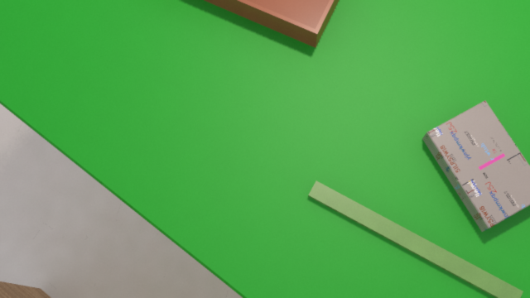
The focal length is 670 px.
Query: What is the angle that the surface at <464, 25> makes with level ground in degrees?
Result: 0 degrees
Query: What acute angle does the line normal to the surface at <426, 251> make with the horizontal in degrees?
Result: 90 degrees
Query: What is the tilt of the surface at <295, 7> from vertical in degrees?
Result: 90 degrees
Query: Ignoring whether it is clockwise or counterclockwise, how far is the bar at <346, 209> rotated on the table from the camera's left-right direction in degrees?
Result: 29 degrees
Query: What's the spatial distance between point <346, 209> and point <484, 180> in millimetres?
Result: 113 mm
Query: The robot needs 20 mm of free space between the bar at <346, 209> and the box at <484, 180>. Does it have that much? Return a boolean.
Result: true
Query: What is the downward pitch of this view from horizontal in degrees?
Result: 75 degrees
